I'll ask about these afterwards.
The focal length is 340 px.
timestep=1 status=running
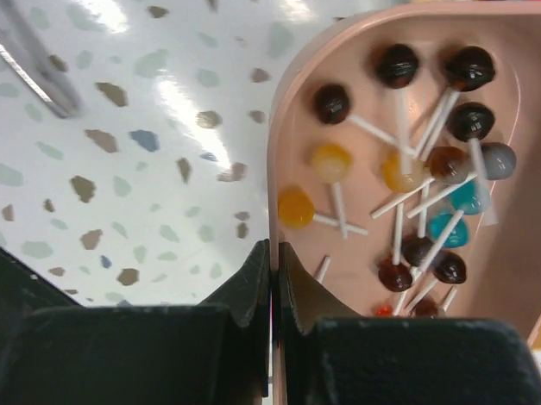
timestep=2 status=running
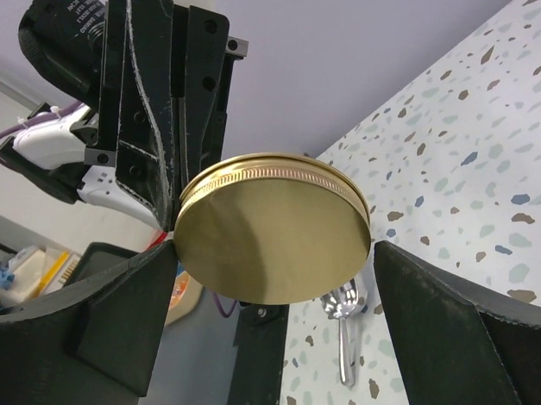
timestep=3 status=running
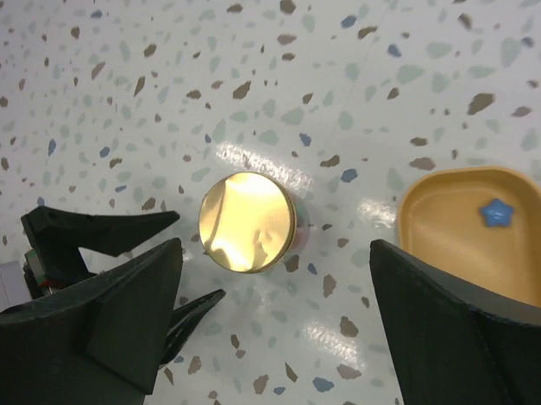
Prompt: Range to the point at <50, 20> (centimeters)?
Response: approximately 47.7 centimeters

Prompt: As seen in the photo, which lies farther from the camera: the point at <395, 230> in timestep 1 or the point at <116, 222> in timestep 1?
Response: the point at <116, 222> in timestep 1

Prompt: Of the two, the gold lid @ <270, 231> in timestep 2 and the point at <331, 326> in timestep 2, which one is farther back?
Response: the point at <331, 326> in timestep 2

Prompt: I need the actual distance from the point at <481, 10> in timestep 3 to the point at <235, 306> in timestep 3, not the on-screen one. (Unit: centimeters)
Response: approximately 35.8 centimeters

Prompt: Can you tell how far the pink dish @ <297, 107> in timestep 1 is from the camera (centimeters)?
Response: approximately 14.6 centimeters

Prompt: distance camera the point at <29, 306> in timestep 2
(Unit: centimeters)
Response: approximately 7.8 centimeters

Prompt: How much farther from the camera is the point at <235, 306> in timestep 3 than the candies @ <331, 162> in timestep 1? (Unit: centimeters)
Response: 18.0 centimeters

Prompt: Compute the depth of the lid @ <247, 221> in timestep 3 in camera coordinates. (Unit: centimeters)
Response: approximately 27.2 centimeters

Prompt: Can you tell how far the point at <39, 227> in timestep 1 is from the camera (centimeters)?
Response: approximately 24.0 centimeters

